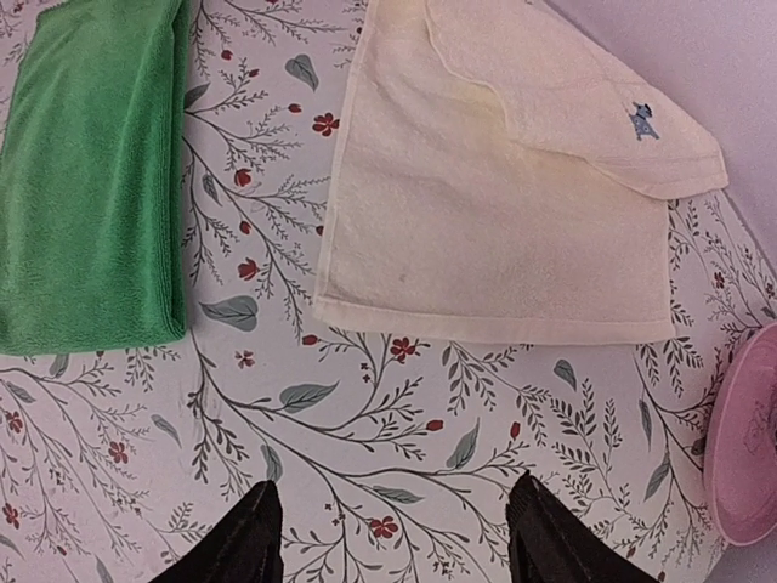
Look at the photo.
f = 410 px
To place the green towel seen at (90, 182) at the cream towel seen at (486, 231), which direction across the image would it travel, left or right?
right
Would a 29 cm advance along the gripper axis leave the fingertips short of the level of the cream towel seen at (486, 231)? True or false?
false
